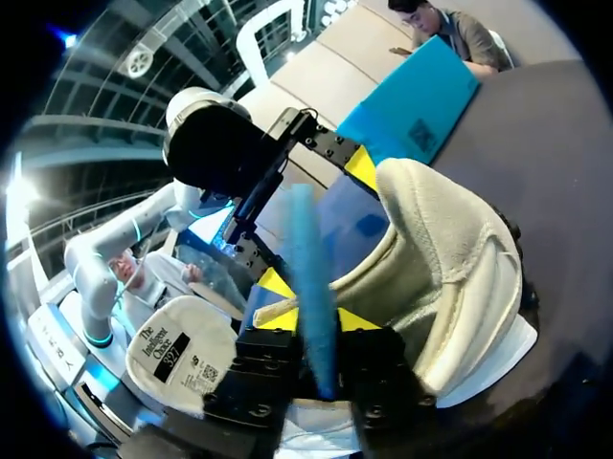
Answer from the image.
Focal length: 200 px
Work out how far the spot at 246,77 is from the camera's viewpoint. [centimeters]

approx. 405.8 cm

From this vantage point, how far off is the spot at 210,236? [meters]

approx. 1.762 m

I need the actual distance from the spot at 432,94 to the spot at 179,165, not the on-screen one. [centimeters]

approx. 36.5 cm

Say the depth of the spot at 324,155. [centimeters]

approx. 13.3 cm

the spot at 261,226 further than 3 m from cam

no

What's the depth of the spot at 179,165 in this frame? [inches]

approx. 4.5 in

